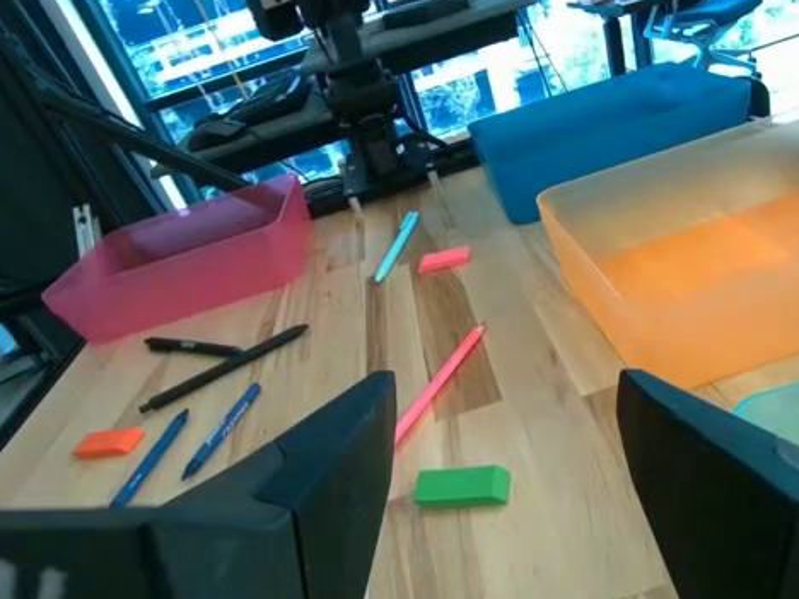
1. Suppose the green eraser at 456,487 and the black pen at 285,337 were shifted, keeping their distances from the camera, so it looked straight through both. Which would be at the back, the green eraser at 456,487 or the black pen at 285,337?
the black pen
2. Which would a tape measure from the camera show a bigger reading for, the black pen at 285,337 or the green eraser at 456,487?
the black pen
3. To decrease the gap between the black pen at 285,337 and the orange eraser at 111,442 by moving only the black pen at 285,337, do I sweep it left or right in the image?
left
4. After a horizontal flip of the image, would the green eraser at 456,487 sit on the left side of the orange eraser at 111,442?
yes
5. If the gripper drifted off the green eraser at 456,487 and ended up over the black pen at 285,337, which way did it drift, left or right?
left
